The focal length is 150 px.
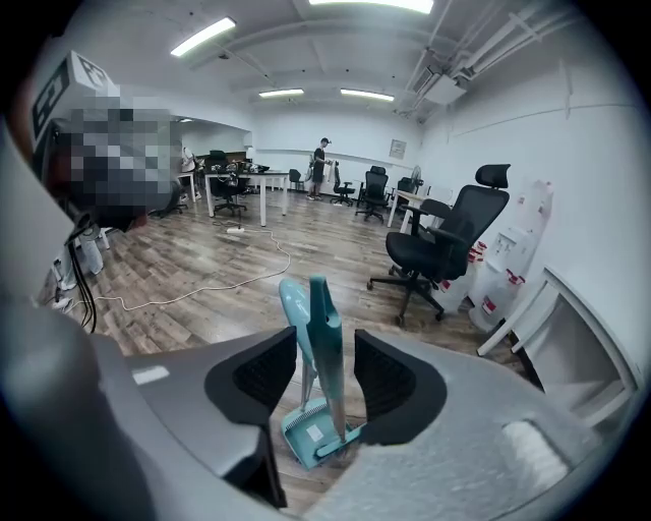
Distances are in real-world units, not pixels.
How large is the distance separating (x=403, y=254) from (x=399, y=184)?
4.37 metres

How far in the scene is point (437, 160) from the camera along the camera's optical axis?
265.4cm

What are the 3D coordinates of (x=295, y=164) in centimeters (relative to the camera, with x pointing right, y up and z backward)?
(-97.5, 319.3, -472.6)

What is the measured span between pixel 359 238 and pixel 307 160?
12.884 feet

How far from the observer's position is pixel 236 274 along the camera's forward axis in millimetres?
1215

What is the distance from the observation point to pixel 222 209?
2745 mm

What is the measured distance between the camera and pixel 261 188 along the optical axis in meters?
1.89

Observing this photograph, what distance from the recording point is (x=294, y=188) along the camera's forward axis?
5.21 metres

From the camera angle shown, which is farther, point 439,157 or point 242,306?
point 439,157

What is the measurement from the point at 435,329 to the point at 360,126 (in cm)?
526.2

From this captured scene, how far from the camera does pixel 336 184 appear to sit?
159.05 inches

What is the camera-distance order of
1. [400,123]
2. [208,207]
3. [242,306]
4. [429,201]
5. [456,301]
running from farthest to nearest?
[400,123]
[208,207]
[429,201]
[456,301]
[242,306]

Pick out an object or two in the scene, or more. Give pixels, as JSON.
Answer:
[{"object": "broom", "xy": [297, 316]}, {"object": "dustpan", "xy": [315, 437]}]

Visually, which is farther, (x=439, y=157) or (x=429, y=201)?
(x=439, y=157)

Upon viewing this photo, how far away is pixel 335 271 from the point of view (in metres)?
1.44

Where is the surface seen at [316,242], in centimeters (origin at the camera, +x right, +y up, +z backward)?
(-9.2, 19.3, -191.5)

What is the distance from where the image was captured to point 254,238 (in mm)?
1813

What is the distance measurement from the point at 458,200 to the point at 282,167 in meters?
5.38
